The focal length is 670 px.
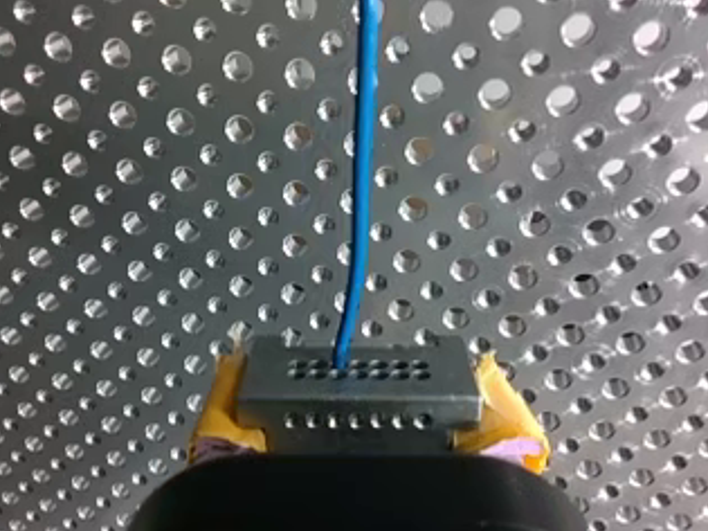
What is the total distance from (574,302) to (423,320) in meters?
0.053

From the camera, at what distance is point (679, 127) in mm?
202

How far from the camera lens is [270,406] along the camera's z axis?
0.113 m

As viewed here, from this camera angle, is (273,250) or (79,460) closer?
(273,250)

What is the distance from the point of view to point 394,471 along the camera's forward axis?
3.20 inches

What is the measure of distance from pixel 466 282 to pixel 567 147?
56mm

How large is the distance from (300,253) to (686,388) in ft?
0.480

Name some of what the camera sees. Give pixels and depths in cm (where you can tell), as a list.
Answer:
- dark grey connector (358,385): 11.6 cm
- blue cable (362,165)

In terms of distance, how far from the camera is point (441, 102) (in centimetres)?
21.0

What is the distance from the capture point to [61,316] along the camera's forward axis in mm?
273

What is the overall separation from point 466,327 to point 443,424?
13.4 cm

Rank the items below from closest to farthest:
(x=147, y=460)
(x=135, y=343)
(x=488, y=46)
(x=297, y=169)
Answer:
(x=488, y=46) → (x=297, y=169) → (x=135, y=343) → (x=147, y=460)

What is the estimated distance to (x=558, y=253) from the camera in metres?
0.228

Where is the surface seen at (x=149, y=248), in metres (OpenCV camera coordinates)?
(-0.076, -0.006, 0.251)

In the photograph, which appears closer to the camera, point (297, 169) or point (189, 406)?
point (297, 169)

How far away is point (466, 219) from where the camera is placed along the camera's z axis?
22.8 centimetres

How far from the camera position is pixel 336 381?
0.385 ft

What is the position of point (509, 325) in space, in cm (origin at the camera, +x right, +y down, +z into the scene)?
(5.6, 2.2, 24.5)
